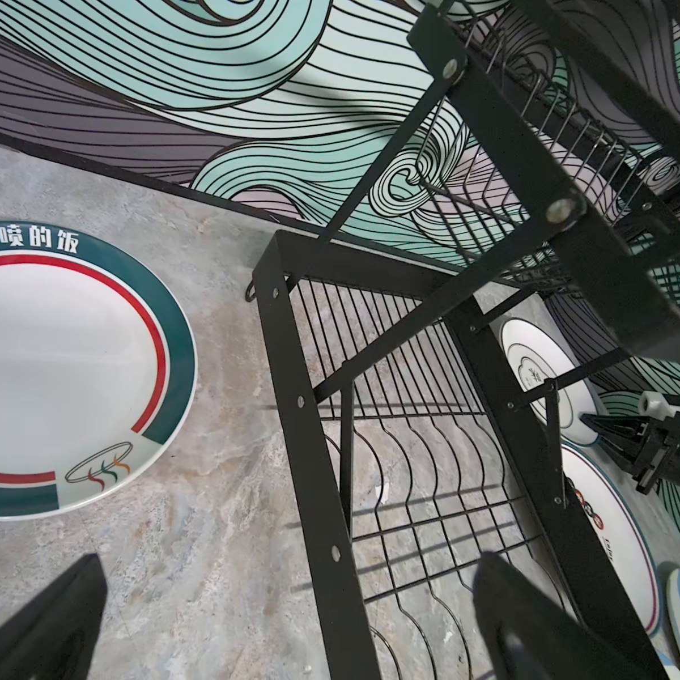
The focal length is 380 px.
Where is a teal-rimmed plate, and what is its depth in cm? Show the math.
Pixel: (6, 378)
Opposite edges: (3, 221), (3, 519)
Span in pixels = 519 - 221 = 298 px
Real span: about 19.0 cm
Distance from the camera = focal length * real span / span in pixels = 380 * 19.0 / 298 = 24.2 cm
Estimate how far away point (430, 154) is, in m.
0.492
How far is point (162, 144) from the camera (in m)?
0.396
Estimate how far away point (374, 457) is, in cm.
35.1
